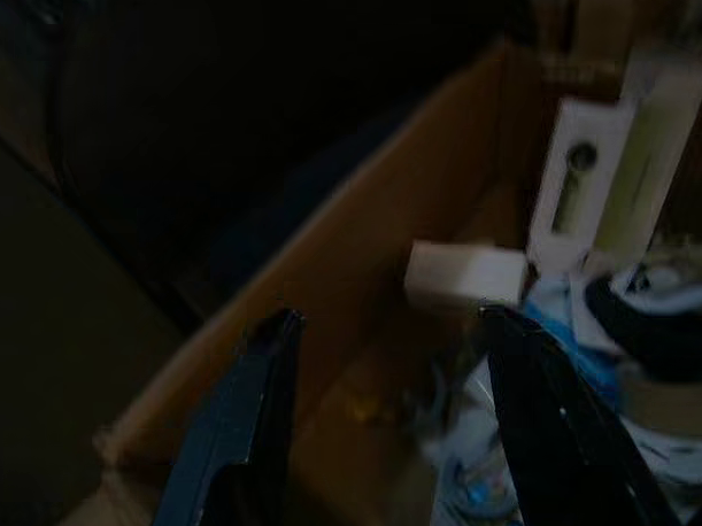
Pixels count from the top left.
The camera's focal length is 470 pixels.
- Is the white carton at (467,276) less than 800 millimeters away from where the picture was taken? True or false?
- true
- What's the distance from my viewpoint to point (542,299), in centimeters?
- Maybe 35.7 centimeters.
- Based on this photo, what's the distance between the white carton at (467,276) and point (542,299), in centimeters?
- The distance is about 6.0 centimeters.
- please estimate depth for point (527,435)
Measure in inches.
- It's roughly 3.3 inches from the lens.
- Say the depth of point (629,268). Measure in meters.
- It's 0.346 meters away.
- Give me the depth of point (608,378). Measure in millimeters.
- Roughly 314 millimeters.
